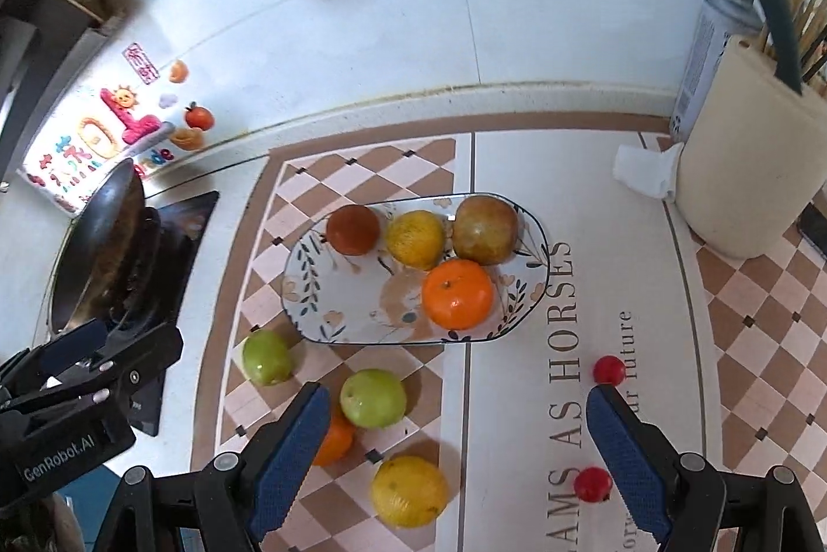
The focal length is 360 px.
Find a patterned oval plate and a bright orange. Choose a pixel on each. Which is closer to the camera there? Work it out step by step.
Patterned oval plate: pixel (311, 309), depth ≈ 36.2 cm
Bright orange: pixel (458, 293), depth ≈ 29.6 cm
Comparison: 29.6 < 36.2
Answer: bright orange
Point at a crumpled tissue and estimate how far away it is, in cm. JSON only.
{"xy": [644, 169], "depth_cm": 37.1}
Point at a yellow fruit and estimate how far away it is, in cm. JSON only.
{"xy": [408, 490], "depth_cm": 23.7}
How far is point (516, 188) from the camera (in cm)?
39.9
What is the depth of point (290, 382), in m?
0.346
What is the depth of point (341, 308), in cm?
36.2
